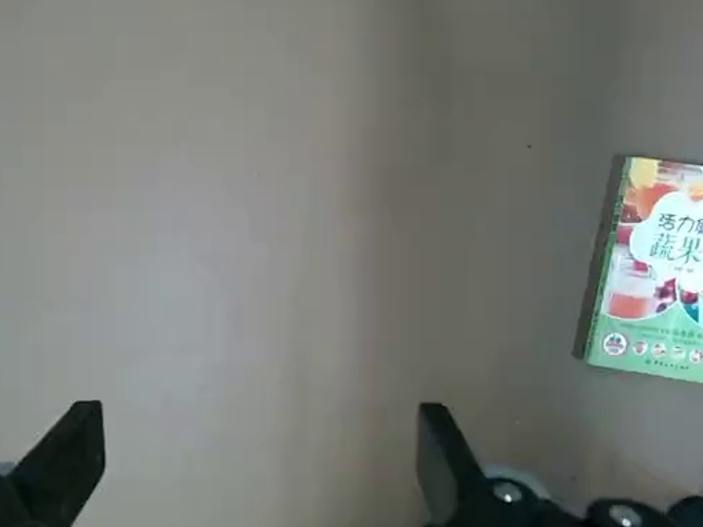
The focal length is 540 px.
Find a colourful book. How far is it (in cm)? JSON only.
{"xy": [655, 318], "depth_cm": 60.1}
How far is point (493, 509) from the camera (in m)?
0.091
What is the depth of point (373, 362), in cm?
62.2
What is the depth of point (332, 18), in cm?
57.9
